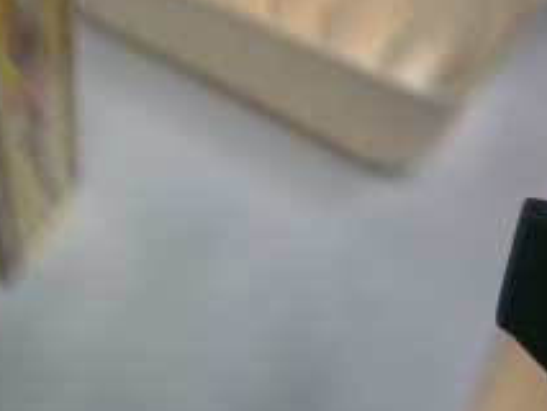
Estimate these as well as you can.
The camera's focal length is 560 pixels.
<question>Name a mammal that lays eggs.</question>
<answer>The platypus is a mammal that lays eggs.</answer>
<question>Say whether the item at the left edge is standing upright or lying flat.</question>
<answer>It appears to be standing upright.</answer>
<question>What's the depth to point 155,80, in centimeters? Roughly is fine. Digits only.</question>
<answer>28</answer>
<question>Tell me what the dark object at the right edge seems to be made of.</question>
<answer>It looks like black plastic or rubber, though the photo doesn't show enough to be certain.</answer>
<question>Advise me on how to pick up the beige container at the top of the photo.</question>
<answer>Grip it gently by its sides or rim and keep it level so that nothing inside tips out.</answer>
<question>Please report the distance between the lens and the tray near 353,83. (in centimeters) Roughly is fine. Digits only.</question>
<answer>24</answer>
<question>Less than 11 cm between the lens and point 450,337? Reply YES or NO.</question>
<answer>NO</answer>
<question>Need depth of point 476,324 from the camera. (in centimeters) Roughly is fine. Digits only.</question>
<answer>23</answer>
